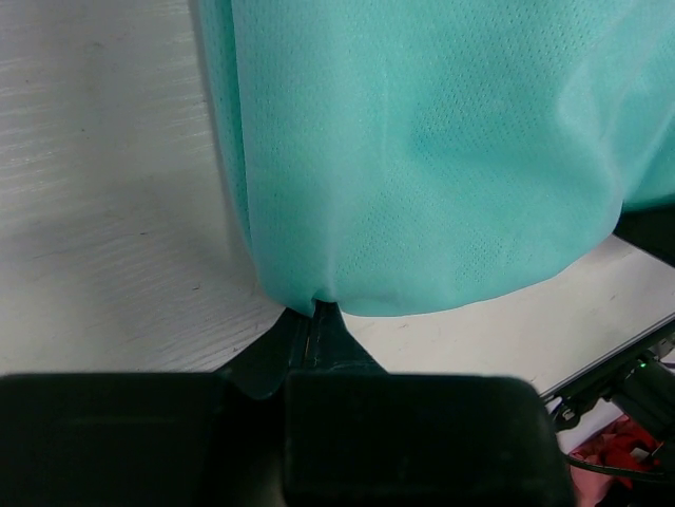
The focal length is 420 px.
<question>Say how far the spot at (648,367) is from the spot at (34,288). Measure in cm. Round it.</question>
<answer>51cm</answer>
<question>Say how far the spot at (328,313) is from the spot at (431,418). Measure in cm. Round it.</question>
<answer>9cm</answer>
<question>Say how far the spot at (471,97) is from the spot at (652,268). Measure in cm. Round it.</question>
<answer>28cm</answer>
